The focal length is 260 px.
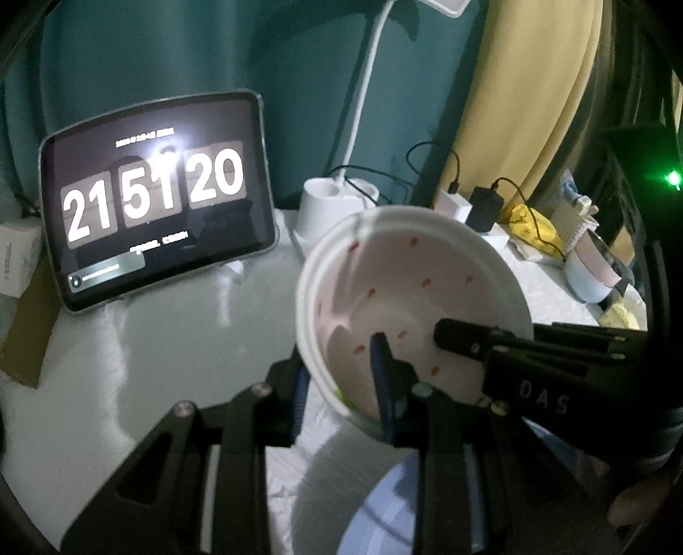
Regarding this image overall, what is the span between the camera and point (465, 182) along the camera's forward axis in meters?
0.361

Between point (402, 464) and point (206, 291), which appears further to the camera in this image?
point (206, 291)

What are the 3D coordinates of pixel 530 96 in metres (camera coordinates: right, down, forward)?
(0.282, -0.263, 0.238)

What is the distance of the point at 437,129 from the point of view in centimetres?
33.4

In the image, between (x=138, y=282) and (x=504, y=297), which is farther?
(x=138, y=282)

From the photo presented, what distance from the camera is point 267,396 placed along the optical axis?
0.074 meters

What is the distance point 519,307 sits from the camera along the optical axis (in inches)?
4.65

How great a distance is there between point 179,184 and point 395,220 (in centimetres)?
19.7

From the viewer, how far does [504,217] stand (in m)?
0.436

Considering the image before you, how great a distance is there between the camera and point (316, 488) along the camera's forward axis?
0.131 m

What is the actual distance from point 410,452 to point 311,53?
380 millimetres

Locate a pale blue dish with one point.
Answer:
(384, 512)

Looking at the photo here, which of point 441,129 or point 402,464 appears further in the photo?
point 441,129

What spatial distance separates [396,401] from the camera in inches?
2.95

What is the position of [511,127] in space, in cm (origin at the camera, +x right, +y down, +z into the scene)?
(25.9, -22.2, 28.4)

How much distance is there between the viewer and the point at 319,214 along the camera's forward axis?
280 mm

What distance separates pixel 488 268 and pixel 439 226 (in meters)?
0.039

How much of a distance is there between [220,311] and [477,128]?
0.391 metres
